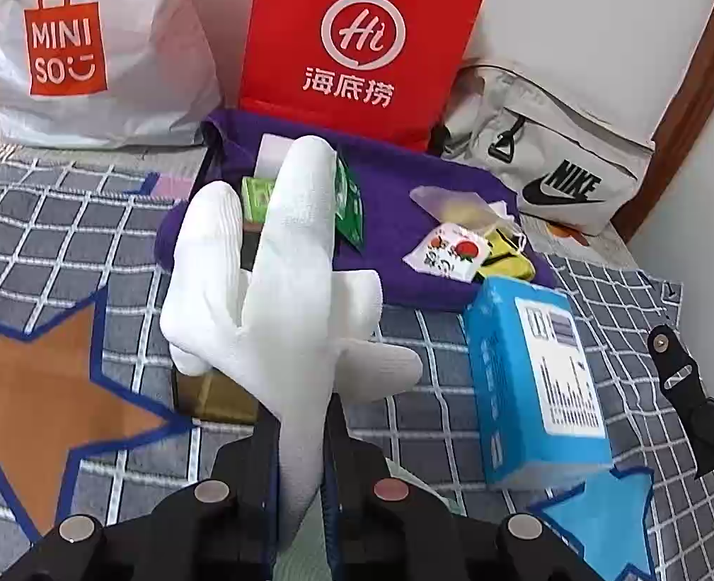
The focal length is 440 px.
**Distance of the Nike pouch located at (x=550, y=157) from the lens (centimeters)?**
Approx. 49.2 cm.

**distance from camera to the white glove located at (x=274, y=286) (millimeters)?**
Approx. 112 mm.

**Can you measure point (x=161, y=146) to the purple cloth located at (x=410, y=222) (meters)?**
Approx. 0.269 m.

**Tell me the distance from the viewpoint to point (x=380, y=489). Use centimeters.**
Approx. 7.9 cm.

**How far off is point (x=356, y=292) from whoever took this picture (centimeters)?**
Approx. 13.1 cm.

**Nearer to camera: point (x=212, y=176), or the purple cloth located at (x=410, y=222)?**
Point (x=212, y=176).

